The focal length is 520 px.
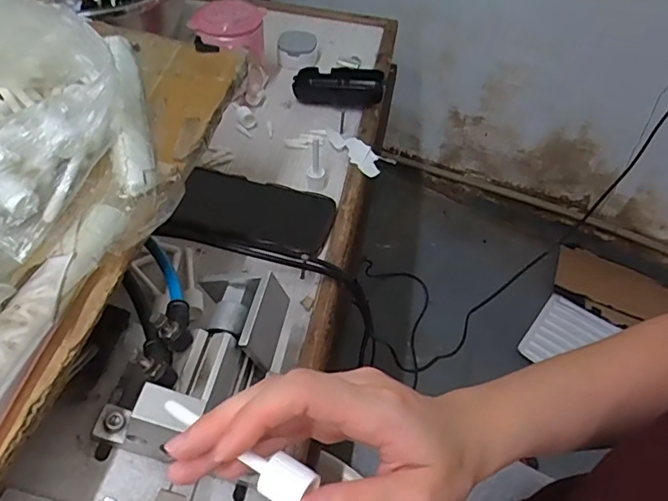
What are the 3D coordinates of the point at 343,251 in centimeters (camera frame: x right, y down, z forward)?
(0.9, 0.1, 50.3)

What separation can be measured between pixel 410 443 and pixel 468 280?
1.23 m

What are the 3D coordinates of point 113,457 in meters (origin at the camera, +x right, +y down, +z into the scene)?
(-0.137, 0.129, 0.326)

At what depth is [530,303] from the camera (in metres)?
1.25

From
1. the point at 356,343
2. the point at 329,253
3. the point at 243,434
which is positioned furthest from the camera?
the point at 356,343

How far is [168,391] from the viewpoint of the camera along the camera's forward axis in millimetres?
293

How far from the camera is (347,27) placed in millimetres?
812

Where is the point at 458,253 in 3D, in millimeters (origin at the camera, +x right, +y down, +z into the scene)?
(339, 8, 1420)

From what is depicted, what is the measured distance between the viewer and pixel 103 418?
0.32m

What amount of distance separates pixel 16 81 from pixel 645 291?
1.60 m

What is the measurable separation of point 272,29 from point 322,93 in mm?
202

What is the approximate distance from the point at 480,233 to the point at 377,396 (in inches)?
55.20

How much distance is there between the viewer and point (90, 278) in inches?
11.65

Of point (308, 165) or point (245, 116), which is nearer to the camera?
point (308, 165)

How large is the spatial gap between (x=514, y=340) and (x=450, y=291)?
0.726 feet

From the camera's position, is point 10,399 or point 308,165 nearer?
point 10,399

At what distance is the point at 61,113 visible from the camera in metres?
0.33

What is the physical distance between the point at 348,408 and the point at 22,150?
10.00 inches

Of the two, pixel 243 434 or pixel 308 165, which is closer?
pixel 243 434

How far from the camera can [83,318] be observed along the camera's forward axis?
287mm

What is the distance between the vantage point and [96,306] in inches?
11.56

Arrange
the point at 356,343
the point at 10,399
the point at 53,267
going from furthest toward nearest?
the point at 356,343 > the point at 53,267 > the point at 10,399

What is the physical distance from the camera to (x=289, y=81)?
2.166 feet
